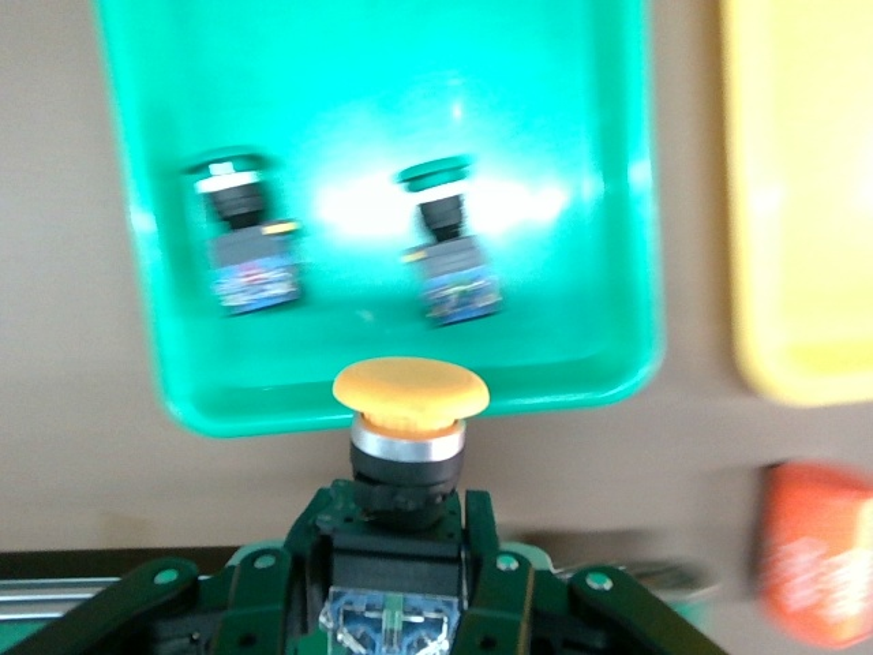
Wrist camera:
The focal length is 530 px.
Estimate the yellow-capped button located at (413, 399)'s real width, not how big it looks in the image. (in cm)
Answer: 4.1 centimetres
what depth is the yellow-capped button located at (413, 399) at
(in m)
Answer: 0.136 metres
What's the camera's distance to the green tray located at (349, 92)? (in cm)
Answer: 27.1 centimetres
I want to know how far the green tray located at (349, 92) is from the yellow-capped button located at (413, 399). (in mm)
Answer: 199 millimetres
